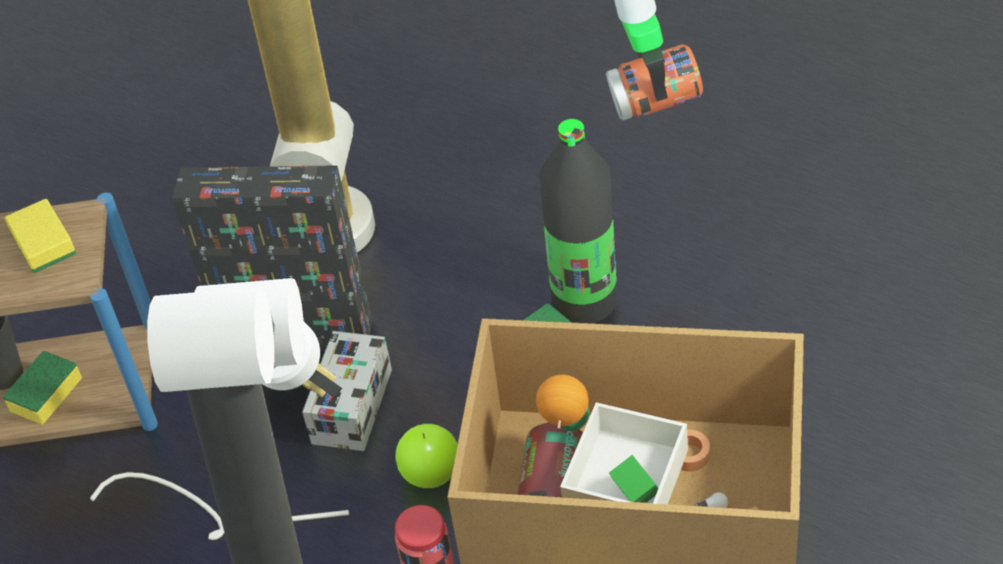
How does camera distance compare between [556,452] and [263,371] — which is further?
[556,452]

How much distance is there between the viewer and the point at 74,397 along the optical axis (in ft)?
7.18

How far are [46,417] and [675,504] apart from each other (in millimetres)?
816

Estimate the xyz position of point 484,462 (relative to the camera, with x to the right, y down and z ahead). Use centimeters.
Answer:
(-2.0, 21.8, 201.8)

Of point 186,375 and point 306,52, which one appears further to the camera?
point 306,52

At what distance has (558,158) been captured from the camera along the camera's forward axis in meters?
2.04

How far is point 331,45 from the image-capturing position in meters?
2.65

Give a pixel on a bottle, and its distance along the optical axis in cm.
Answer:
(578, 228), 208.0 cm

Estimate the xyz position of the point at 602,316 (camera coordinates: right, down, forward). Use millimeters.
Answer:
(133, 46, 2212)

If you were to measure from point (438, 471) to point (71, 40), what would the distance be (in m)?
1.13

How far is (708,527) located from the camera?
1812 millimetres

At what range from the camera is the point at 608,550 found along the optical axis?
6.143 ft

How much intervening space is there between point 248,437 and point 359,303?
31.45 inches

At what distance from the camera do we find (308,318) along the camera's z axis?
7.134 feet

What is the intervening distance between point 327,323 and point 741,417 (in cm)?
54.7

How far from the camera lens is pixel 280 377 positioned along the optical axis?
1601mm

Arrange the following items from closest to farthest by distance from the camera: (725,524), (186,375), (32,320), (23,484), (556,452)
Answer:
1. (186,375)
2. (725,524)
3. (556,452)
4. (23,484)
5. (32,320)

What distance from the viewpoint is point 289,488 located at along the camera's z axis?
2076 mm
